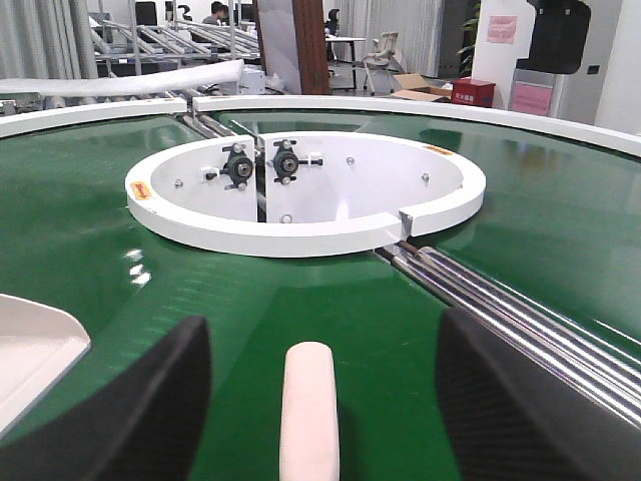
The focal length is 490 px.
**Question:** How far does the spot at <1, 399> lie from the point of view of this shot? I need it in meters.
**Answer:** About 0.422 m.

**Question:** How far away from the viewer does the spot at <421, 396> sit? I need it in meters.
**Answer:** About 0.436 m.

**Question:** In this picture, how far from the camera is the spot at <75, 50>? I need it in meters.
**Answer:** About 2.437 m.

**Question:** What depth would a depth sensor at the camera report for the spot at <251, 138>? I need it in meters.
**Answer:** About 1.123 m.

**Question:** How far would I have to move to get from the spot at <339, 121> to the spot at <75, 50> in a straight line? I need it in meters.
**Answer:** About 1.626 m.

